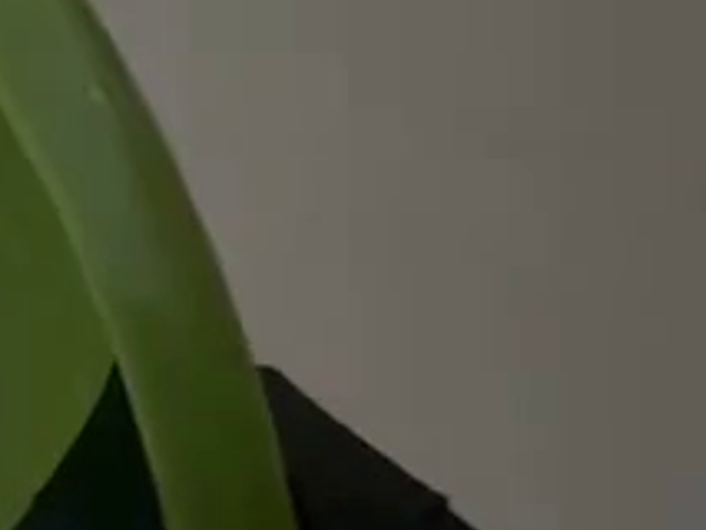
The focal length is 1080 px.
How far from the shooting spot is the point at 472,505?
272 mm

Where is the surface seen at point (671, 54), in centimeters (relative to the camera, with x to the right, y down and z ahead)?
(6.5, -4.4, 24.0)

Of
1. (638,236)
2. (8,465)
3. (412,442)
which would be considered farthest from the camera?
(412,442)

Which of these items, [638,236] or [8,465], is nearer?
[8,465]

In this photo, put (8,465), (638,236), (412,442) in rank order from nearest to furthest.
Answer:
(8,465), (638,236), (412,442)

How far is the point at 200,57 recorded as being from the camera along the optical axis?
312 mm

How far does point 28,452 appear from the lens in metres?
0.117

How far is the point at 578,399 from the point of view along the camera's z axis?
10.10 inches

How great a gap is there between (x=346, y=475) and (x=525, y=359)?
0.185 m

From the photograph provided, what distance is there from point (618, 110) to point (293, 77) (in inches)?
3.48

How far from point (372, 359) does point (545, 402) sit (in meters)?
0.046

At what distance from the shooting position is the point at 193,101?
0.314 metres

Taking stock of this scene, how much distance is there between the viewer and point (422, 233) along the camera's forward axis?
0.275m

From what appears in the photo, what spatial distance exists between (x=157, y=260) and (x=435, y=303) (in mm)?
207

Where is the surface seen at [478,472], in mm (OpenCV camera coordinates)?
(29, 50, 271)

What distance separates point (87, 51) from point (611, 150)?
19.3 centimetres

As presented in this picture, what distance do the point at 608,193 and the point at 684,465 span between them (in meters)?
0.060

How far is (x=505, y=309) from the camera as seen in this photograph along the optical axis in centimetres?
26.5

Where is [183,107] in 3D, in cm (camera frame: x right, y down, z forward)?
(-5.1, -4.7, 31.6)

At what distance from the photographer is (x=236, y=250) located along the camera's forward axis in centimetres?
30.9

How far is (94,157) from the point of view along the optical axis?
0.227ft

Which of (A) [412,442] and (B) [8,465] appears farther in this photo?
(A) [412,442]
